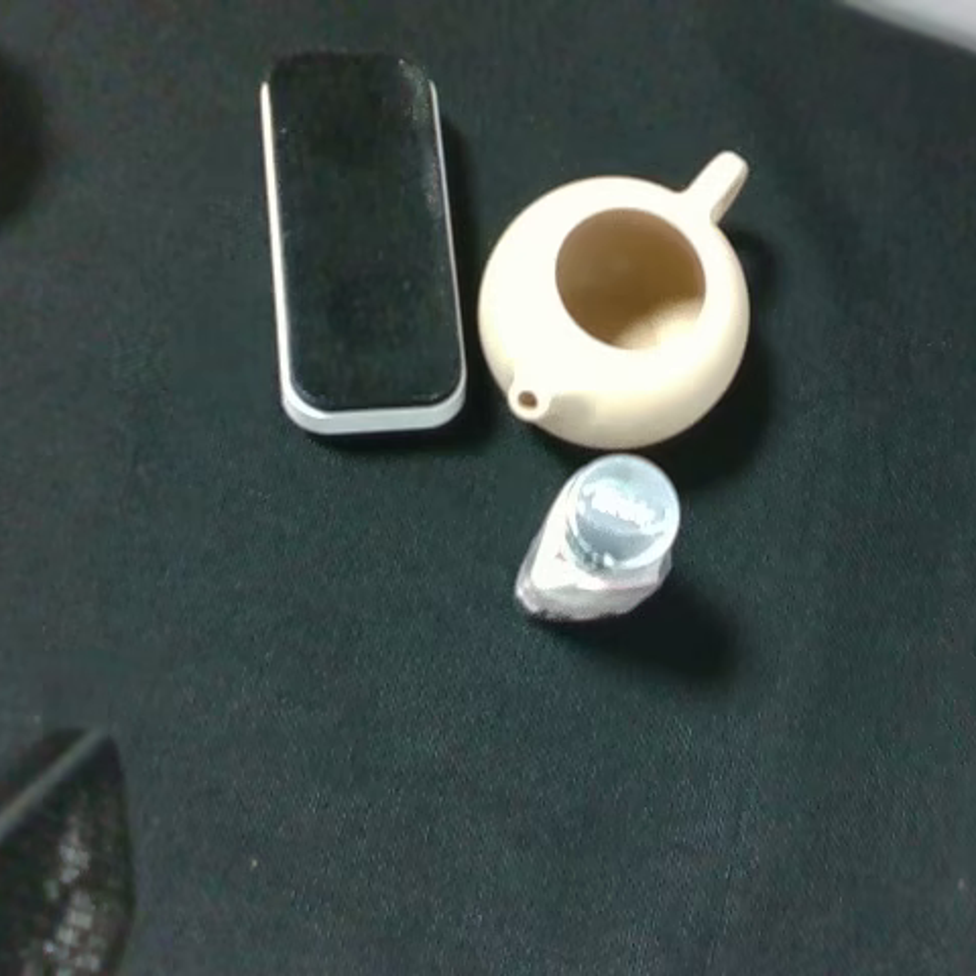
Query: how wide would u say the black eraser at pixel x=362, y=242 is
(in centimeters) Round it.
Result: Maybe 6 cm.
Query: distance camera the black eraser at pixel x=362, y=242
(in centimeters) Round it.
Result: Estimated at 41 cm.
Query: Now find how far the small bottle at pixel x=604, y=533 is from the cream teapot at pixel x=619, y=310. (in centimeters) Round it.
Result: It comes to 10 cm.
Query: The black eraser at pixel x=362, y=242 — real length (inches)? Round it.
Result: It measures roughly 5 in.
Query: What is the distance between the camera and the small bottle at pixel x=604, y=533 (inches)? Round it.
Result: Approximately 13 in.
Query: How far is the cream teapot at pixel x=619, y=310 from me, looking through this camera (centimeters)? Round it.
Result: I'd say 40 cm.
